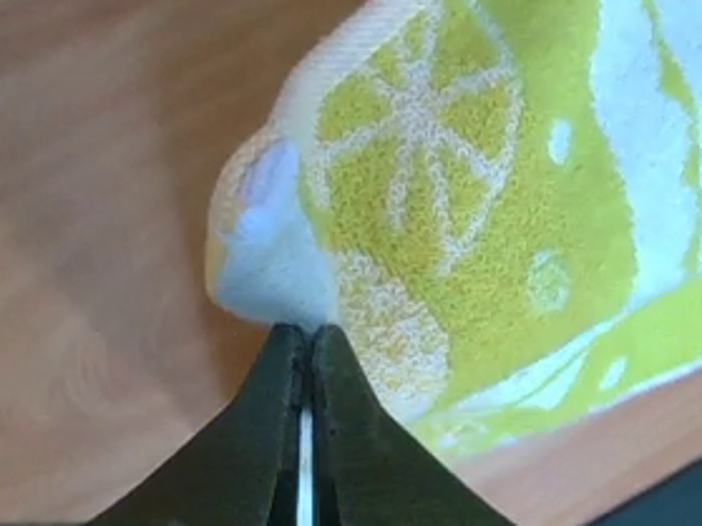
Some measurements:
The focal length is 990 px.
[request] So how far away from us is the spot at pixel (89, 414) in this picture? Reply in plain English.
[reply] That's 27.8 cm.
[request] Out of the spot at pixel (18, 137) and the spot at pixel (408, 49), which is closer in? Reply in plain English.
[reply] The spot at pixel (408, 49), it seems.
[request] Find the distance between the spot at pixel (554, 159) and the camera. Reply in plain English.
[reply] Estimated at 19.2 cm.
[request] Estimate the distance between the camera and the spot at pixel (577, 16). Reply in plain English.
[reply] It's 18.9 cm away.
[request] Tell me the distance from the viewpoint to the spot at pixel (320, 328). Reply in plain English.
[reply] I'd estimate 15.0 cm.
